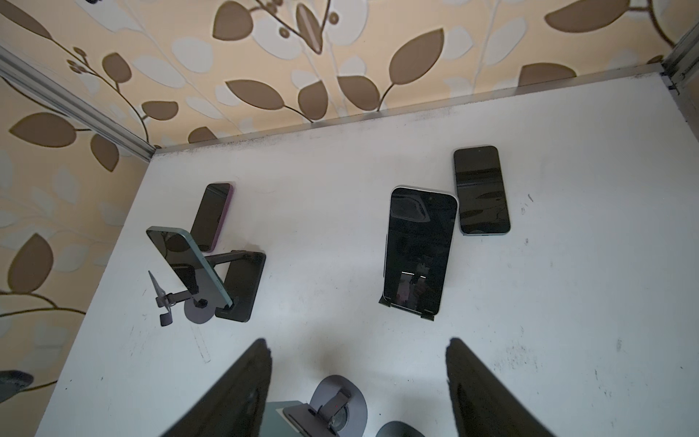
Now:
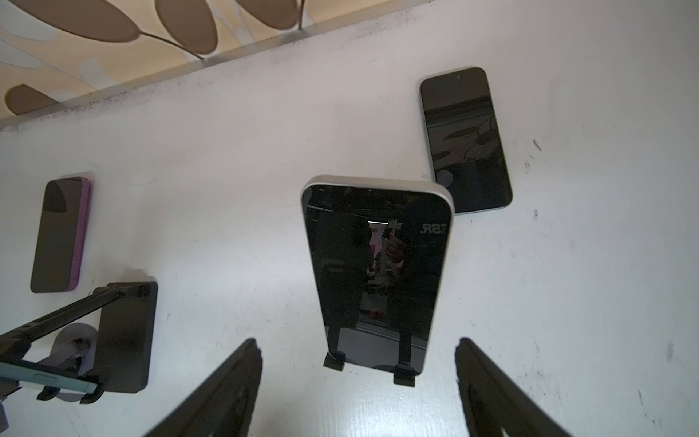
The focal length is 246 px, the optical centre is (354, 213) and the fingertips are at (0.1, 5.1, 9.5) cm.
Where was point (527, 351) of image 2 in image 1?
[515, 331]
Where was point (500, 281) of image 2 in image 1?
[498, 282]
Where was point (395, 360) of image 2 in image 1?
[422, 307]
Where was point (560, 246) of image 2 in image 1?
[543, 264]
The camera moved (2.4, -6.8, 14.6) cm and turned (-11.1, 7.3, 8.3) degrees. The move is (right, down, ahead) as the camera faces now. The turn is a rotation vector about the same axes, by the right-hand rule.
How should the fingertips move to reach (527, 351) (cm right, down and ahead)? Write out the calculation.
Match in image 1: (515, 331)
Lens distortion: small
Corrected for the turn = (515, 331) rotated by (11.1, -7.3, -8.3) degrees = (476, 252)
Shift in y = 252 - 351 = -99 px
Pixels from centre = 252 - 213 = 39 px
Depth = (focal length * move down - pixels from centre * move ahead) / shift = (246 * (-6.8) - 39 * 14.6) / (-99) = (-1672.8 - 569.4) / (-99) = -2242.2 / (-99) = 22.6 cm
Right of the camera ≈ 15.9 cm
Down from the camera ≈ 11.9 cm
From the fingertips = (right, down, depth) - fingertips = (15.9, 11.9, 22.6) - (0.1, 5.1, 9.5) = (15.8, 6.8, 13.1) cm
Between the fingers? no
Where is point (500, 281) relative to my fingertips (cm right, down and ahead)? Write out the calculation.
Match in image 1: (498, 282)
Lens distortion: small
Corrected for the turn = (498, 282) rotated by (11.1, -7.3, -8.3) degrees = (460, 213)
Shift in y = 213 - 281 = -68 px
Pixels from centre = 213 - 213 = 0 px
Depth = (focal length * move down - pixels from centre * move ahead) / shift = (246 * (-6.8) - 0 * 14.6) / (-68) = (-1672.8 - 0) / (-68) = -1672.8 / (-68) = 24.6 cm
Right of the camera ≈ 14.5 cm
Down from the camera ≈ 6.4 cm
From the fingertips = (right, down, depth) - fingertips = (14.5, 6.4, 24.6) - (0.1, 5.1, 9.5) = (14.4, 1.3, 15.1) cm
Between the fingers? no
